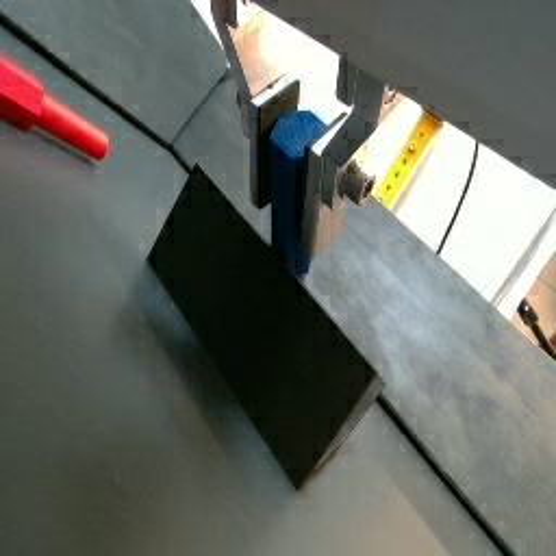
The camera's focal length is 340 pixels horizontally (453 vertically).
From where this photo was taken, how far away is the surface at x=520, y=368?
It's 379 mm away.

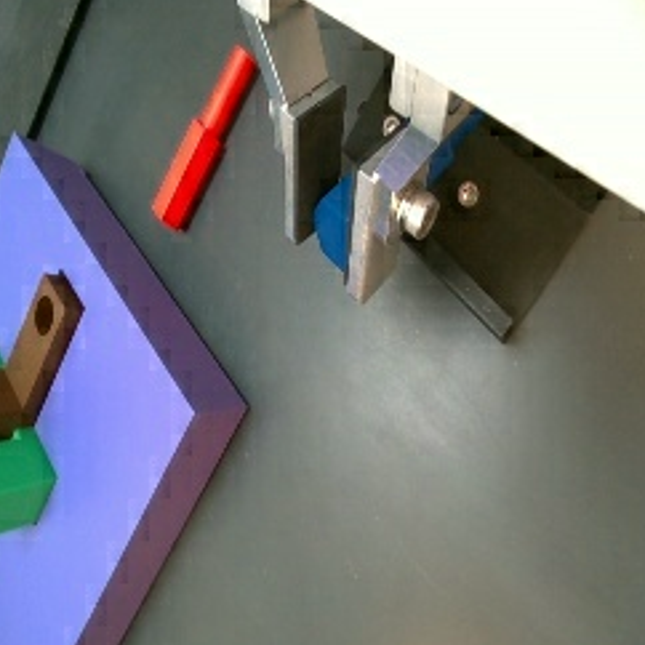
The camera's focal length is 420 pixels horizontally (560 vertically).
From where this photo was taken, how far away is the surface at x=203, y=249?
It's 289 mm away.

